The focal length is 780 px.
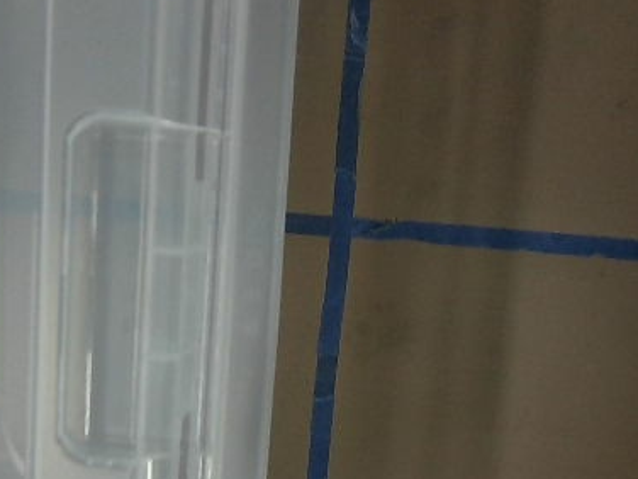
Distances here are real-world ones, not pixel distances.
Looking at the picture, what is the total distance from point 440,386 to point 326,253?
8.6 centimetres

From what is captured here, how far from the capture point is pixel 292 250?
374mm

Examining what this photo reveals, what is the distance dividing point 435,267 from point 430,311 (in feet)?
0.07

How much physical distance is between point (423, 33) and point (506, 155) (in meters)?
0.07

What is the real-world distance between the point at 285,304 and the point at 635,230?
16.9 cm

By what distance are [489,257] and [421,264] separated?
3.2 cm

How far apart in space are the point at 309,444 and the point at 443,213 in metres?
0.13

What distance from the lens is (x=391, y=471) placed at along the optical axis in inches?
15.14

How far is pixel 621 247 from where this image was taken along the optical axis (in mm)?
379

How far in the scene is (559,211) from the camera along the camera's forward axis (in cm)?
37.6

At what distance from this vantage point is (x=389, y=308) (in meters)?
0.38

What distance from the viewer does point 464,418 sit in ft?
1.26

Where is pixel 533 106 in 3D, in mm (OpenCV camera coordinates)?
(99, -61, 372)

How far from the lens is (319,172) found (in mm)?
371

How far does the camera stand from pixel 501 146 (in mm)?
373

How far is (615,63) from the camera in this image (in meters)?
0.37

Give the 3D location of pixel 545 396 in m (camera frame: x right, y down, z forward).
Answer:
(0.111, 0.077, 0.384)

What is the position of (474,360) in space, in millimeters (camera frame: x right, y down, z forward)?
(75, 59, 381)
